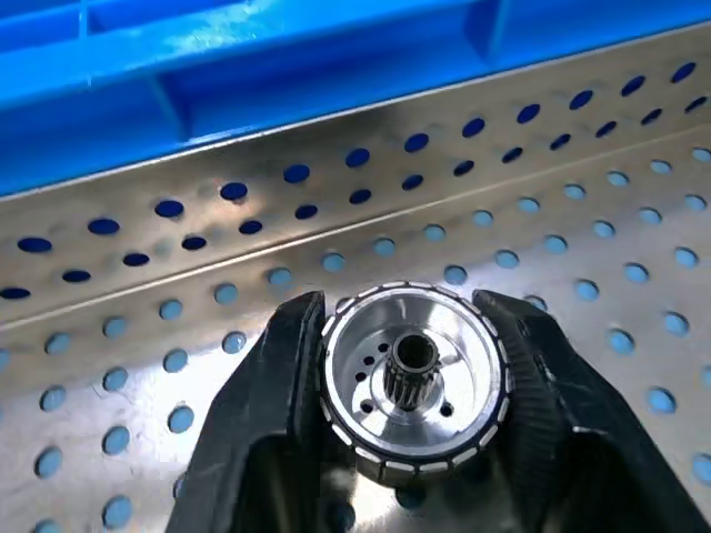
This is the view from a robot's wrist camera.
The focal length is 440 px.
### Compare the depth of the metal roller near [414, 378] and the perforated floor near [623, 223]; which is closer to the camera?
the metal roller

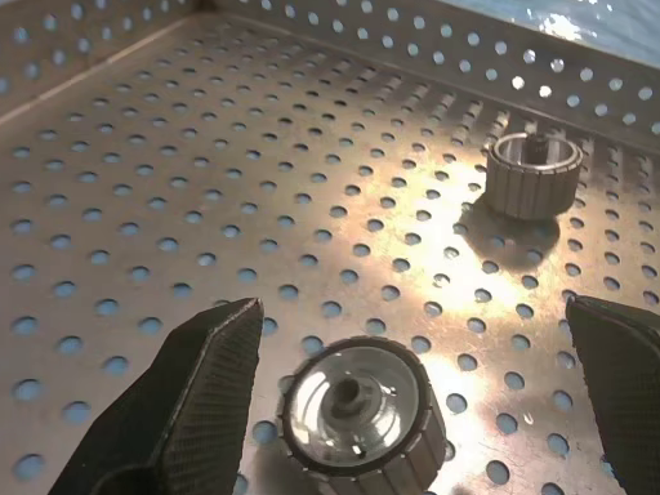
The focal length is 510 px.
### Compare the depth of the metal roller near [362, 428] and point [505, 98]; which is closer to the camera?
the metal roller near [362, 428]

